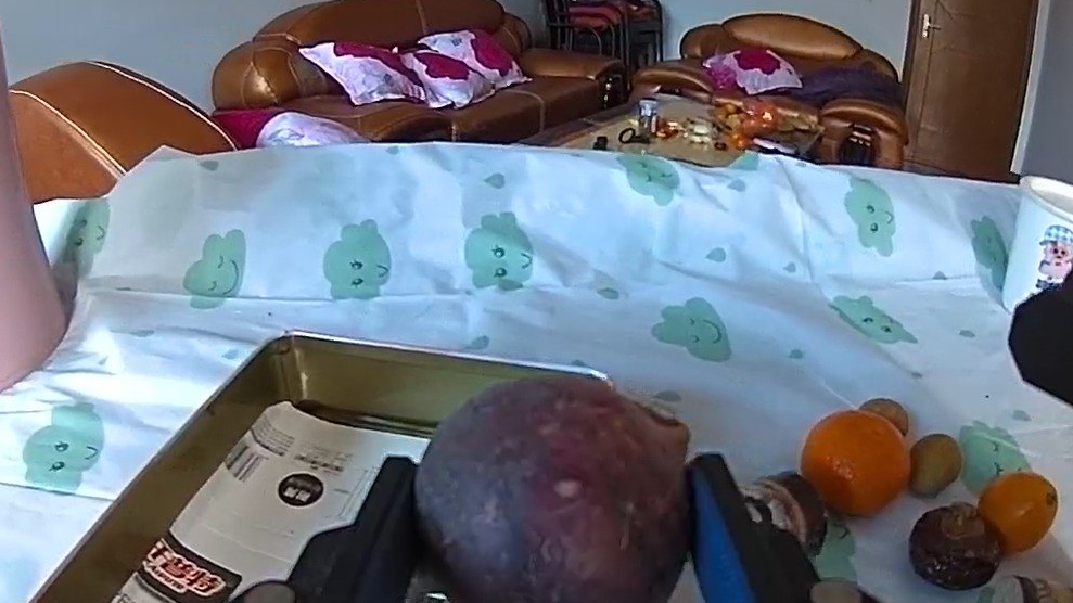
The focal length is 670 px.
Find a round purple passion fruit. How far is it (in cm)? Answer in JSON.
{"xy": [550, 494], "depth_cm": 9.3}
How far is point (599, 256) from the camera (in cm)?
43.8
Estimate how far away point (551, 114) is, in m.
2.98
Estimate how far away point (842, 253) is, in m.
0.45
